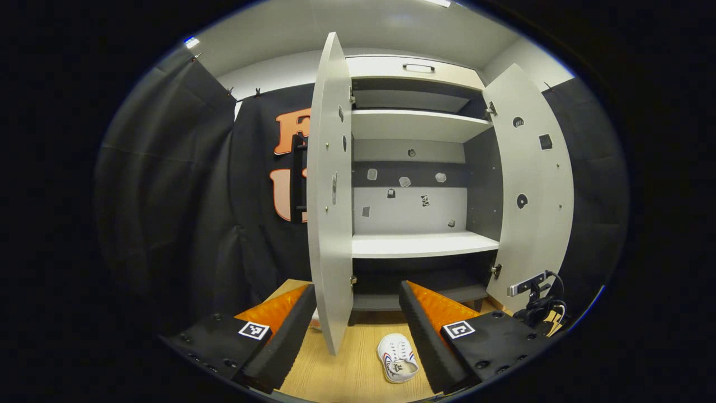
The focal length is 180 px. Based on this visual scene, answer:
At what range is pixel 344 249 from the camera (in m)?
0.369

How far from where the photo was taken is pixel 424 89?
1.773 ft

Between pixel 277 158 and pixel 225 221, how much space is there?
54.9 centimetres

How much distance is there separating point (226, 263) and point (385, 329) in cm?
94.5

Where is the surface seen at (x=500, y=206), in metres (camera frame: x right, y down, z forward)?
(0.461, 0.009, 0.445)

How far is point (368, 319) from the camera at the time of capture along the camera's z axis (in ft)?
1.717

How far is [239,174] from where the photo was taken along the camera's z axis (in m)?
0.966

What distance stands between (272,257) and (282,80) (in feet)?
5.216

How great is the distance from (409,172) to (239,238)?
1066 millimetres

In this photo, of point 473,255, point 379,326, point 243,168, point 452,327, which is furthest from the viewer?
point 243,168

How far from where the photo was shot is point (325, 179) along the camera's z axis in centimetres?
24.5

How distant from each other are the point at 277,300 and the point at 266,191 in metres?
1.054

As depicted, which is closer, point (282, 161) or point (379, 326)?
point (379, 326)

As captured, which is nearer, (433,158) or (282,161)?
(433,158)

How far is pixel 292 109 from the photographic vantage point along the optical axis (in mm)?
1023

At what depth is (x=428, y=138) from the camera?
2.306ft

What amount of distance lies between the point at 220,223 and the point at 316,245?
0.982 meters

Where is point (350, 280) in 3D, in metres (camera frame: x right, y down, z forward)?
(-0.020, 0.230, 0.431)

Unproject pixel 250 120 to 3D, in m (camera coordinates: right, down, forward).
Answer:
(-0.792, -0.703, 1.015)

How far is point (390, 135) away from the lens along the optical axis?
71.1cm

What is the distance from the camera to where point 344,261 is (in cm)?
36.0

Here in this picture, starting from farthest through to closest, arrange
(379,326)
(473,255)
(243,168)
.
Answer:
(243,168)
(473,255)
(379,326)

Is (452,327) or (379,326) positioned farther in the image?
(379,326)
